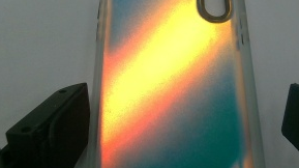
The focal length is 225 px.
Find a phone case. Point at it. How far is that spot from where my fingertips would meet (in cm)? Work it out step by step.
Where the fingertips would meet: pixel (184, 103), depth ≈ 11.2 cm
Phone case: pixel (172, 107), depth ≈ 10.6 cm
Ahead = object depth - fingertip depth = 10.6 - 11.2 = -0.6 cm
Right of the fingertips ≈ -0.6 cm
Down from the fingertips ≈ 0.1 cm
Distance = √(ahead² + right² + down²) = √((-0.6)² + (-0.6)² + 0.1²) = 0.9 cm
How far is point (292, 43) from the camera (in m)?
0.124
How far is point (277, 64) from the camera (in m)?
0.120
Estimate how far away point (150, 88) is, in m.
0.107
